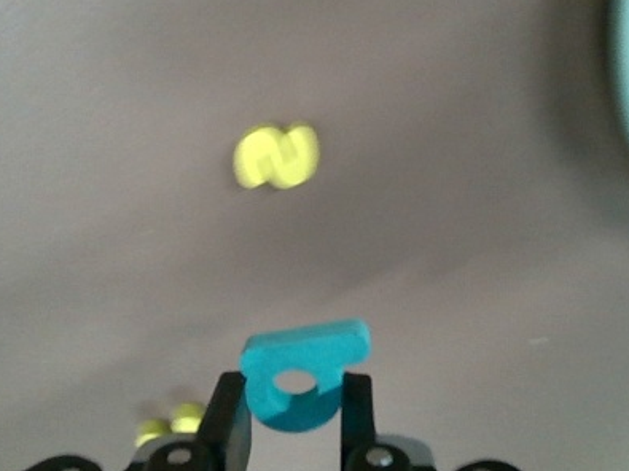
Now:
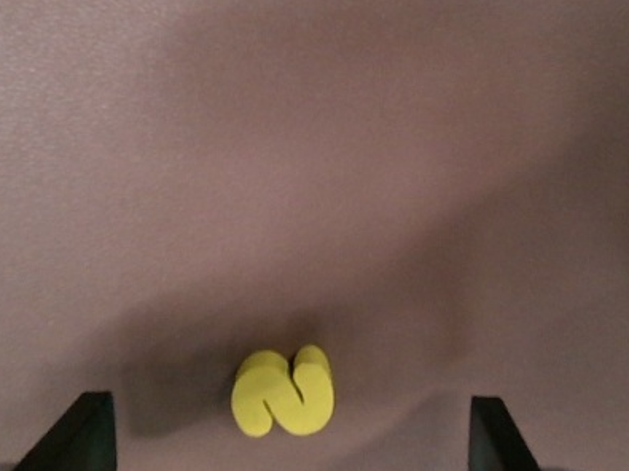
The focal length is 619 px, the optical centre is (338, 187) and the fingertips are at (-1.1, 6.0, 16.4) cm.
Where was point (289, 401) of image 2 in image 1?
[281, 159]
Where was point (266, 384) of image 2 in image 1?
[261, 147]
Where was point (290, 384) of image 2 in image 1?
[282, 145]
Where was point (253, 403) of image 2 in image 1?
[250, 163]
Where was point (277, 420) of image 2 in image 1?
[269, 175]
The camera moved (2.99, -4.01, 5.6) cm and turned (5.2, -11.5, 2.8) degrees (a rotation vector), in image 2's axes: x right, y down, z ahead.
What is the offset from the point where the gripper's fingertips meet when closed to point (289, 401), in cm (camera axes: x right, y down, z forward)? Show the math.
Match in image 1: (281, 159)
Lens distortion: small
With the camera's turn undone = (281, 159) rotated by (-5.2, 11.5, -2.8) degrees = (406, 215)
Shift in y = 215 - 401 = -186 px
Pixels from centre = 215 - 187 = 28 px
Depth = (focal length * move down - pixels from centre * move ahead) / shift = (619 * (-4.01) - 28 * 5.6) / (-186) = (-2482.19 - 156.8) / (-186) = -2638.99 / (-186) = 14.2 cm
Right of the camera = (x - centre x) * depth / focal length = (289 - 338) * 14.2 / 619 = -1.1 cm
Down from the camera = (y - centre y) * depth / focal length = (401 - 187) * 14.2 / 619 = 4.9 cm
From the fingertips = (right, down, depth) - fingertips = (-1.1, 4.9, 14.2) - (-1.1, 6.0, 16.4) = (0.0, -1.1, -2.2) cm
Would closing now pinch that exact spot? maybe
